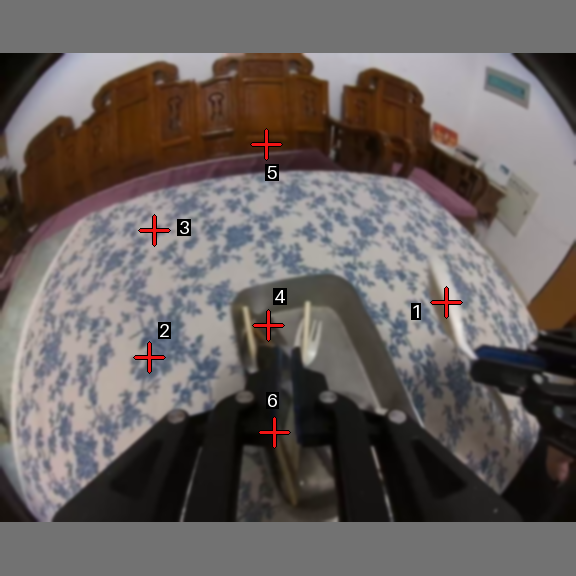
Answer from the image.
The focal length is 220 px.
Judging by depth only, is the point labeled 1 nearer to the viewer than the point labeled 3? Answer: Yes
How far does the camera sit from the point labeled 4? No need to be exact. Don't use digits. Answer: Twenty-three centimetres
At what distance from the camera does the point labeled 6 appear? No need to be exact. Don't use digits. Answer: Seven centimetres
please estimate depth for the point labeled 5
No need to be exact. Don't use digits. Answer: Ninety-five centimetres
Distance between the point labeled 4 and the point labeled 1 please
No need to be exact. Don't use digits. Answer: Seventeen centimetres
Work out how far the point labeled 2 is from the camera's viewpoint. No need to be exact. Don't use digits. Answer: Twenty-one centimetres
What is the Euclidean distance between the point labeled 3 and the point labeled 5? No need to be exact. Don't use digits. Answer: Ninety-one centimetres
